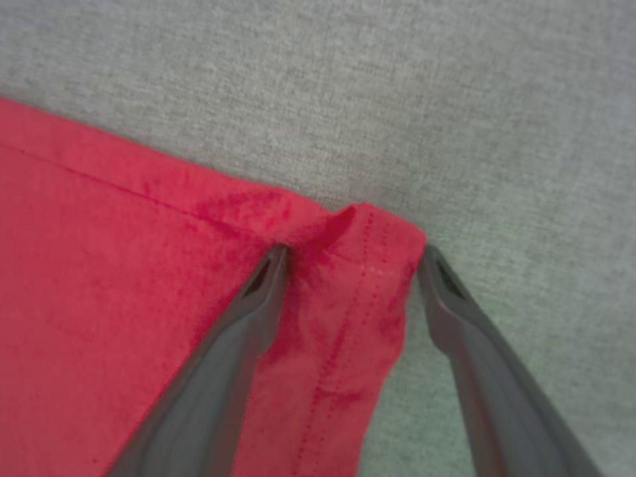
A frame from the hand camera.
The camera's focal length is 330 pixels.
What distance separates the spot at pixel (323, 158) from the camera?
~0.092m
Let me know the depth of the spot at pixel (92, 317).
~0.102m
For this photo, is the spot at pixel (482, 327) or the spot at pixel (370, 401) closer to the camera?
the spot at pixel (482, 327)
What is the true 3D distance from the spot at pixel (529, 129) to the spot at pixel (625, 377)?
~0.092m
Depth estimate for the spot at pixel (529, 129), please.
~0.089m
